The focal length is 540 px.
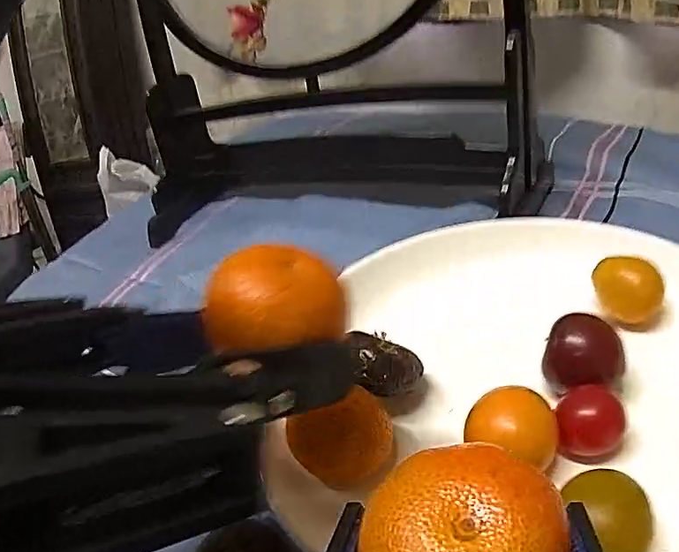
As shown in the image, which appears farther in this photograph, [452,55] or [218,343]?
[452,55]

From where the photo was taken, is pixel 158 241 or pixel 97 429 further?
pixel 158 241

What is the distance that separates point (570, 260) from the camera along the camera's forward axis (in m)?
0.30

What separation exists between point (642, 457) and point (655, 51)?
921 millimetres

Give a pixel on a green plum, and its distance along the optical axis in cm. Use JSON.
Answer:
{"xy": [607, 512], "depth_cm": 14.1}

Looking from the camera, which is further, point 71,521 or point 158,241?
point 158,241

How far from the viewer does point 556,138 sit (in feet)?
1.65

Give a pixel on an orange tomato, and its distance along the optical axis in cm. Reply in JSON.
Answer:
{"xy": [513, 428], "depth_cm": 18.5}

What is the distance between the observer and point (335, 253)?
409 millimetres

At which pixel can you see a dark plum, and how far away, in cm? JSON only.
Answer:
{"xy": [584, 351], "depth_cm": 21.0}

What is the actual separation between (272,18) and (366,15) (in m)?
0.08

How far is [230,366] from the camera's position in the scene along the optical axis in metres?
0.12

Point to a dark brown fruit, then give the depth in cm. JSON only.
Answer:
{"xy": [387, 371], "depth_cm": 23.3}

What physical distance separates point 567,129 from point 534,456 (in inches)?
17.21

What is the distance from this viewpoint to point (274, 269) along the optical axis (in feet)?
0.52

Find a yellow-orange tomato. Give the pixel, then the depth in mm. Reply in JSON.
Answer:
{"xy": [628, 291], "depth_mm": 250}

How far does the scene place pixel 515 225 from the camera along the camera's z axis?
0.32 m

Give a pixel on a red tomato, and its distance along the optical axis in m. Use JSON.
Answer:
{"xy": [590, 421], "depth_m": 0.188}

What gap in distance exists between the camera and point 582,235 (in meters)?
0.30

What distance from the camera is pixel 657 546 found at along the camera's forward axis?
0.15m

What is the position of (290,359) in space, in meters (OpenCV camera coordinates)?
(-0.013, 0.021, 0.138)

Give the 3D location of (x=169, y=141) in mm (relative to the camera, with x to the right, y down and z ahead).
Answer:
(-176, -140, 528)

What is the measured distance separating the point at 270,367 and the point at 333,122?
60.7 cm
